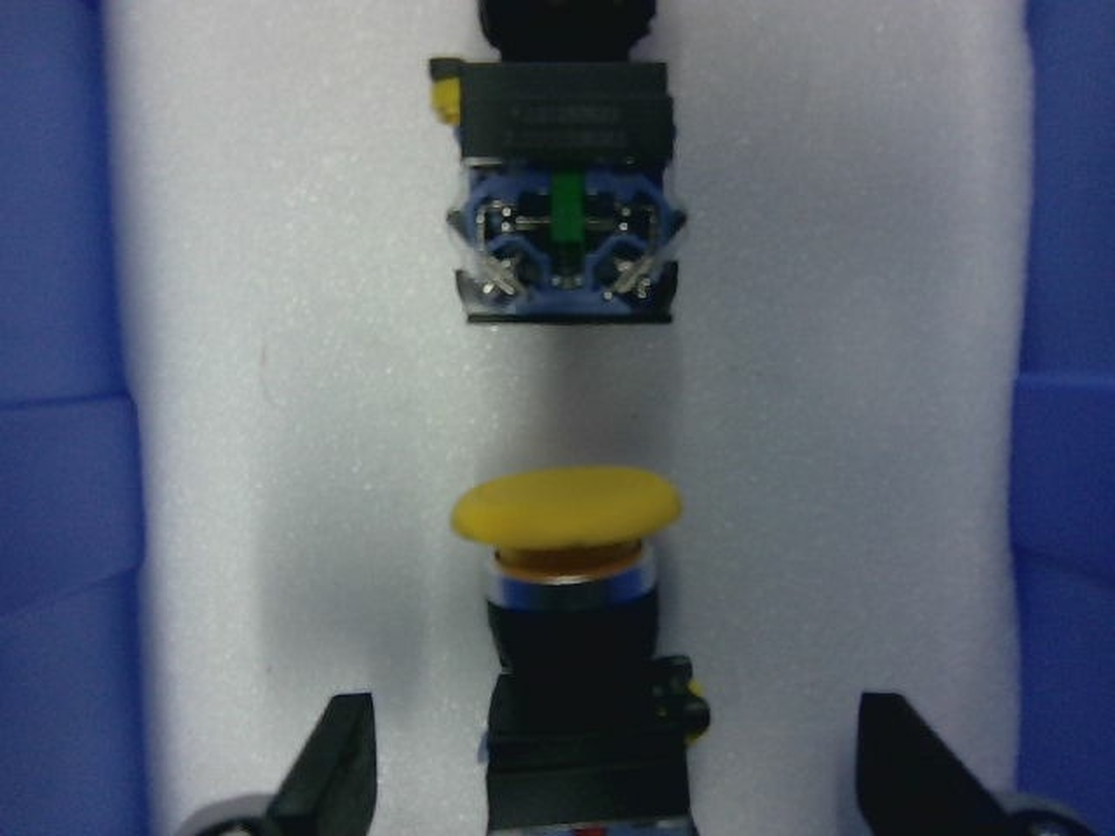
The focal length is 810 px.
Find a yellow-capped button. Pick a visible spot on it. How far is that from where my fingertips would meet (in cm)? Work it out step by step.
Where the fingertips would meet: pixel (624, 710), depth ≈ 16.0 cm
Yellow-capped button: pixel (554, 509), depth ≈ 13.7 cm
Ahead = object depth - fingertip depth = 13.7 - 16.0 = -2.3 cm
Right of the fingertips ≈ -1.4 cm
Down from the fingertips ≈ -4.2 cm
Distance = √(ahead² + right² + down²) = √((-2.3)² + (-1.4)² + (-4.2)²) = 5.0 cm
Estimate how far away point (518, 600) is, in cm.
13.1
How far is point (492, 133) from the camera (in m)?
0.12
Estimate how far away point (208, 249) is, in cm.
15.4
